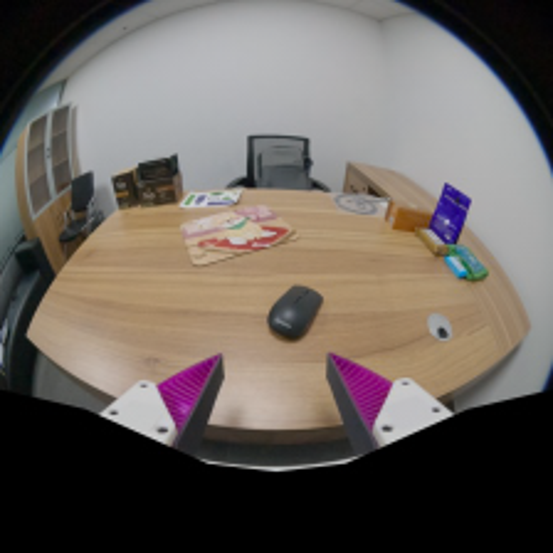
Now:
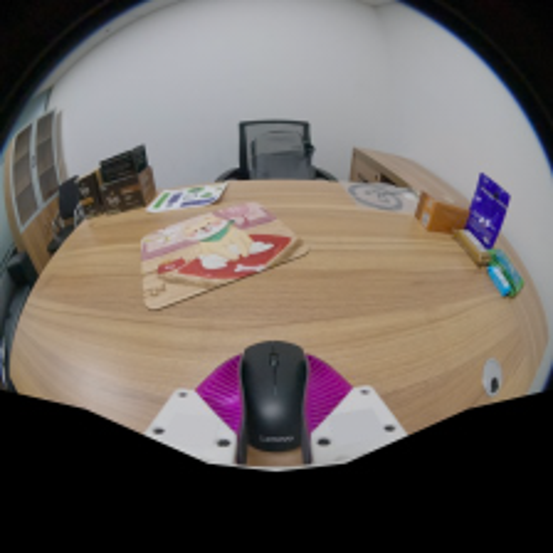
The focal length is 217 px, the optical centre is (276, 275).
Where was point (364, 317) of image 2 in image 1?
[331, 273]
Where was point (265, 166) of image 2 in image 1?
[269, 177]
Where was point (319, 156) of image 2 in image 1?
[317, 168]
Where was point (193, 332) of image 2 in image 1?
[227, 276]
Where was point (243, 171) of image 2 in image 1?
[250, 180]
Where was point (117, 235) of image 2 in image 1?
[156, 222]
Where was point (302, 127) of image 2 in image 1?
[303, 142]
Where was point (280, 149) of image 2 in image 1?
[282, 162]
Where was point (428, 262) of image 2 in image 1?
[386, 249]
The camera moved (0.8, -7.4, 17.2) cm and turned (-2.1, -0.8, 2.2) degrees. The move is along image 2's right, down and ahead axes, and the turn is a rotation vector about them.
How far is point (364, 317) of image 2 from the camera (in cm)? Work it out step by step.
In image 1: (331, 273)
Lens distortion: too large to triangulate
Estimated depth ≈ 24.6 cm
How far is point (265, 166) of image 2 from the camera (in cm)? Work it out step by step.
In image 1: (269, 177)
Lens distortion: too large to triangulate
Estimated depth ≈ 102.2 cm
